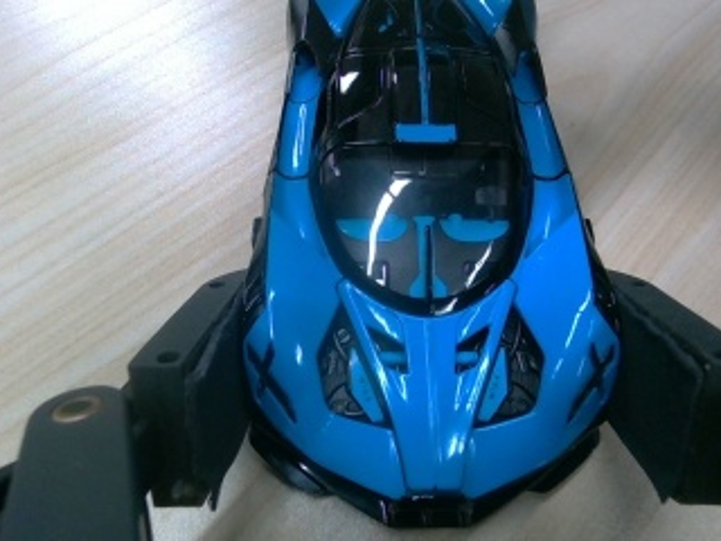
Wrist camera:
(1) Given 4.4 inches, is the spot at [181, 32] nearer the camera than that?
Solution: nope
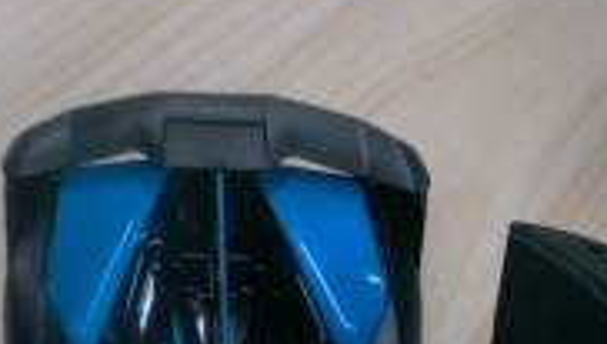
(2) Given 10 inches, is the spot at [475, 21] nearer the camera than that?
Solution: yep
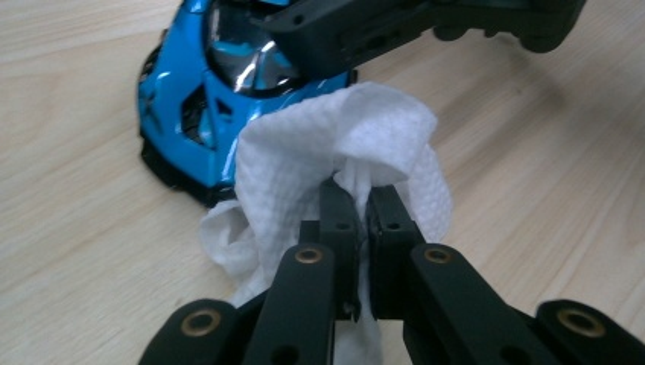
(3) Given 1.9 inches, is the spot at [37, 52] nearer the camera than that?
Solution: nope
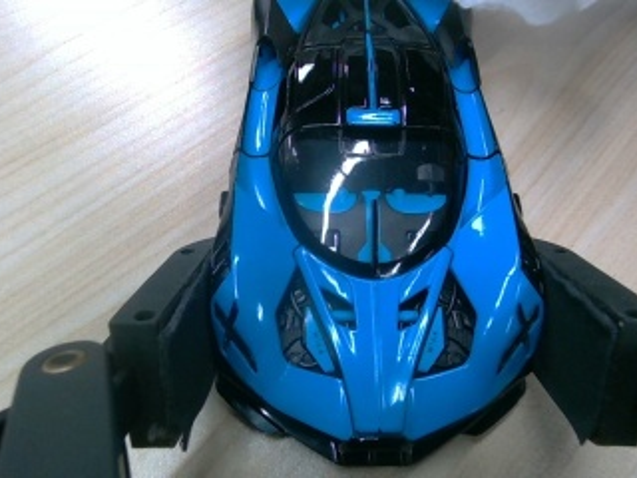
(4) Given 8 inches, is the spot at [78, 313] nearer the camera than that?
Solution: yep
